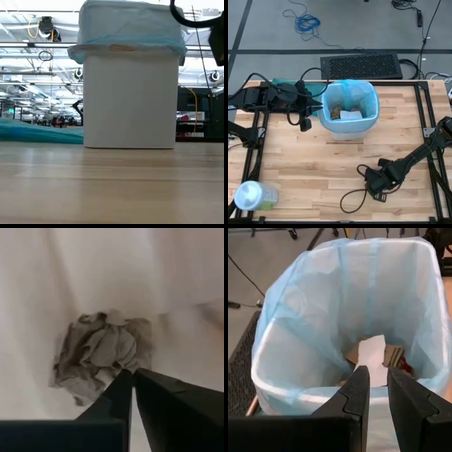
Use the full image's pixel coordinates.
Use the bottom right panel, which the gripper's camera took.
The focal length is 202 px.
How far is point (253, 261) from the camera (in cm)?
253.0
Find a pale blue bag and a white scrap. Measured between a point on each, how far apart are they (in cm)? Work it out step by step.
Pale blue bag: pixel (348, 290), depth ≈ 30.7 cm
White scrap: pixel (373, 355), depth ≈ 35.7 cm
Difference across the image ≈ 11.1 cm
Depth difference = 35.7 - 30.7 = 5.0 cm
Total distance = √(difference across the image² + depth difference²) = √(11.1² + 5.0²) = 12.2 cm
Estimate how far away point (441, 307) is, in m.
0.19
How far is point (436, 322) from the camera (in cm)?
18.9
